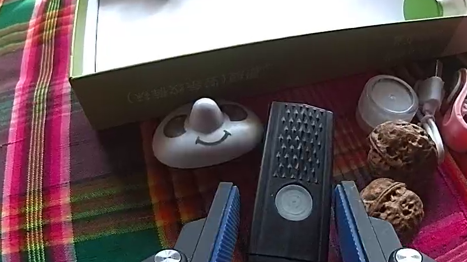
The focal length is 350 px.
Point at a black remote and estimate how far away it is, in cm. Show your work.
Position in the image: (294, 187)
Opposite edges: (257, 183), (330, 193)
Span in the image = √((330 - 257)² + (193 - 183)²) = 74 px
Actual span ≈ 2.5 cm
Depth = focal length × actual span / span in the image = 350 × 2.5 / 74 = 11.8 cm
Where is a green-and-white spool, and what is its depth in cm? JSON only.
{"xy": [430, 1], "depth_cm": 19.1}
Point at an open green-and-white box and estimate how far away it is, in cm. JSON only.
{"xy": [195, 82], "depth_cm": 14.2}
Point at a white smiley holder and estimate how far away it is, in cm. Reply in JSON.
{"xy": [207, 134], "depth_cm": 12.5}
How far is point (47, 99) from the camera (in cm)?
15.0
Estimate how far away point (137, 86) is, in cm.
13.1
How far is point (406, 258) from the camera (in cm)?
7.5
